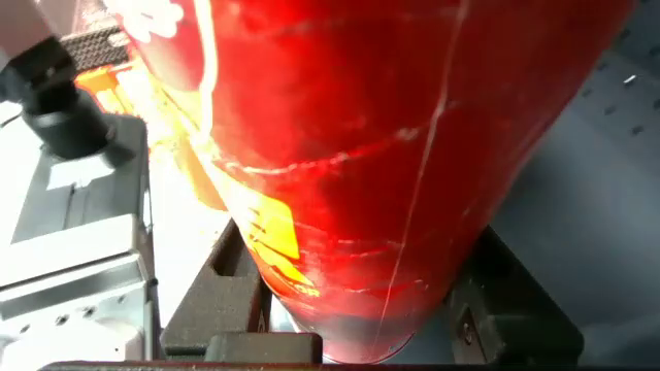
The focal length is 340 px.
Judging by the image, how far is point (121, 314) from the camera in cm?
35.5

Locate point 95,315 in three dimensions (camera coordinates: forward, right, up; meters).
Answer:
(0.351, -0.244, -0.137)

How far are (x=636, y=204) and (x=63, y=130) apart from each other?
56.5 centimetres

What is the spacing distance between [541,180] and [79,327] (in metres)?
0.44

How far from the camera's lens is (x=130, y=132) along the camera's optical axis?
47.2cm

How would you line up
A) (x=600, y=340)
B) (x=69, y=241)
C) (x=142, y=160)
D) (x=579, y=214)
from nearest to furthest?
(x=600, y=340)
(x=579, y=214)
(x=69, y=241)
(x=142, y=160)

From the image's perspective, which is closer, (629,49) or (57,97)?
(629,49)

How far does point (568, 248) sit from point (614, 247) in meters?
0.03

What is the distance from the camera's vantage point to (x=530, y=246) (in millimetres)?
227

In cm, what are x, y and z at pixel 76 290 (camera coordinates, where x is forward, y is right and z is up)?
(35.5, -26.6, -11.1)

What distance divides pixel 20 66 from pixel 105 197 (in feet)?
0.52

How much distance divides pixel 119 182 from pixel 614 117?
0.52 metres

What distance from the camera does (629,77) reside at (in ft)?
0.82

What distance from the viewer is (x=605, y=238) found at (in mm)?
226

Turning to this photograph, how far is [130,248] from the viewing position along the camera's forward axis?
368mm

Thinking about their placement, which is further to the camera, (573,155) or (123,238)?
(123,238)

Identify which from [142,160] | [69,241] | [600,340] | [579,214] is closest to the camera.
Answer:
[600,340]

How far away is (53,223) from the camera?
38.5 cm

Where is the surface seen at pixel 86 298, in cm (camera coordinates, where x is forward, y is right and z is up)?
(36.1, -26.1, -12.2)

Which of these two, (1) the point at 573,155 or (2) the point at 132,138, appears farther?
(2) the point at 132,138

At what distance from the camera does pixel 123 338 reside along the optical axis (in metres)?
0.32

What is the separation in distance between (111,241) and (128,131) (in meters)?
0.18

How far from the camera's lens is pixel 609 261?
0.22 m
